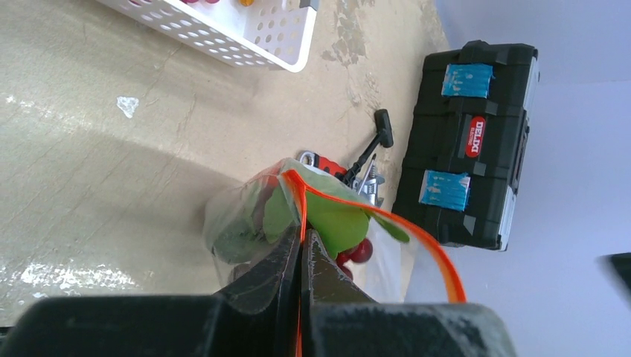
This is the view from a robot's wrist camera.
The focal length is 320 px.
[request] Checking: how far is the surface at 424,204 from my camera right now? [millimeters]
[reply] 626 mm
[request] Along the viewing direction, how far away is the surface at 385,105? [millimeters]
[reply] 601 mm
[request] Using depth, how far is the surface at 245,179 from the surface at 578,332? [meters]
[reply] 0.790 m
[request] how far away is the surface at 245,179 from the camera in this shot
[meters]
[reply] 0.369 m
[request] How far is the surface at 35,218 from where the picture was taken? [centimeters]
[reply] 22.7 cm
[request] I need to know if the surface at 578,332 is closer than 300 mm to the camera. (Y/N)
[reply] N
